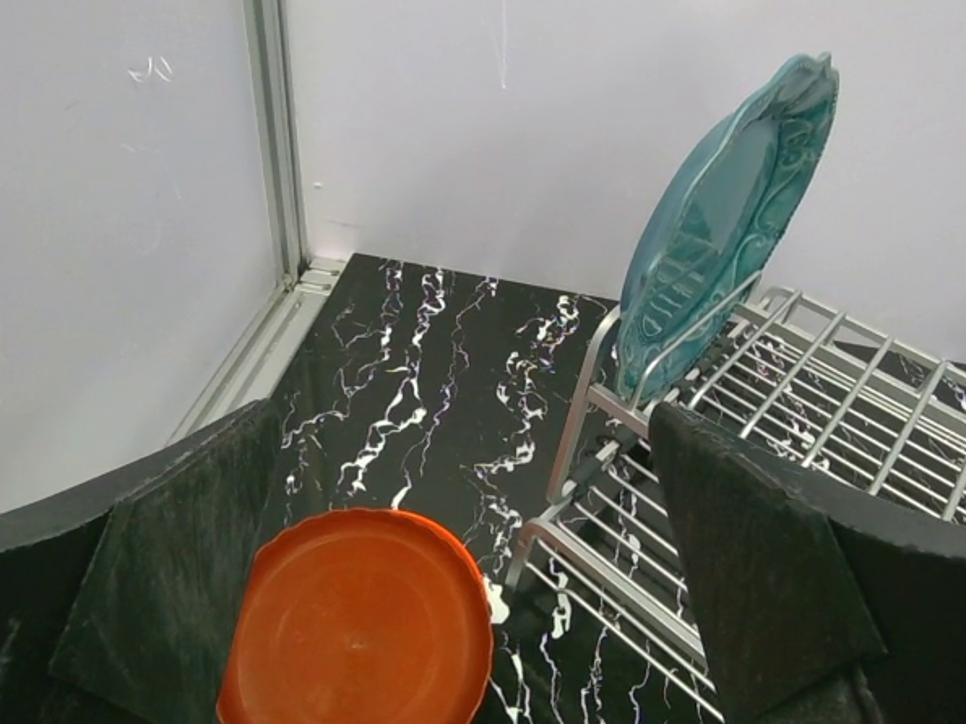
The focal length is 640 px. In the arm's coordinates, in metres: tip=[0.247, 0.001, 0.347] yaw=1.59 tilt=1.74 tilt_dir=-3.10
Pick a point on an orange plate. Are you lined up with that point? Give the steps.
Orange plate: pixel (366, 619)
Spot straight below the gripper: below the picture
Gap right in the picture: about -0.046 m
Gap up in the picture: about 0.104 m
Picture right, in the arm's axes = (cos(yaw), sin(yaw)) = (cos(1.59), sin(1.59)) = (-0.019, 1.000)
Picture up, in the arm's axes = (-sin(yaw), cos(yaw)) = (-1.000, -0.019)
Move = gap right * picture right + gap up * picture up = -0.046 * (-0.019, 1.000) + 0.104 * (-1.000, -0.019) = (-0.103, -0.048) m
New position = tip + move = (0.247, 0.001) + (-0.103, -0.048) = (0.144, -0.047) m
Distance to move = sqrt((-0.103)^2 + (-0.048)^2) = 0.114 m
Lined up (within 0.02 m)? 0.114 >= 0.02, so no
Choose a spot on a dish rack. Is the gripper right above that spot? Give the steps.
Dish rack: pixel (611, 538)
Spot straight below the gripper: below the picture
Gap right in the picture: about 0.143 m
Gap up in the picture: about 0.194 m
Picture right, in the arm's axes = (cos(yaw), sin(yaw)) = (cos(1.59), sin(1.59)) = (-0.019, 1.000)
Picture up, in the arm's axes = (-sin(yaw), cos(yaw)) = (-1.000, -0.019)
Move = gap right * picture right + gap up * picture up = 0.143 * (-0.019, 1.000) + 0.194 * (-1.000, -0.019) = (-0.197, 0.139) m
New position = tip + move = (0.247, 0.001) + (-0.197, 0.139) = (0.050, 0.140) m
Distance to move = sqrt((-0.197)^2 + 0.139^2) = 0.241 m
Lined up (within 0.02 m)? 0.241 >= 0.02, so no
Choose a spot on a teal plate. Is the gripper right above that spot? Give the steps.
Teal plate: pixel (726, 208)
Spot straight below the gripper: below the picture
Gap right in the picture: about 0.149 m
Gap up in the picture: about 0.228 m
Picture right, in the arm's axes = (cos(yaw), sin(yaw)) = (cos(1.59), sin(1.59)) = (-0.019, 1.000)
Picture up, in the arm's axes = (-sin(yaw), cos(yaw)) = (-1.000, -0.019)
Move = gap right * picture right + gap up * picture up = 0.149 * (-0.019, 1.000) + 0.228 * (-1.000, -0.019) = (-0.231, 0.145) m
New position = tip + move = (0.247, 0.001) + (-0.231, 0.145) = (0.016, 0.146) m
Distance to move = sqrt((-0.231)^2 + 0.145^2) = 0.273 m
Lined up (within 0.02 m)? 0.273 >= 0.02, so no
